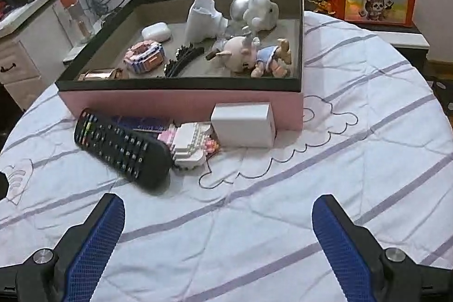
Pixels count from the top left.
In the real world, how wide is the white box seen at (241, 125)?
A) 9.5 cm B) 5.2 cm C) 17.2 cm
B)
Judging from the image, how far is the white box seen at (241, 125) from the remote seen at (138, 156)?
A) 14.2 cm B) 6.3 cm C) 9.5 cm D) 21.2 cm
C)
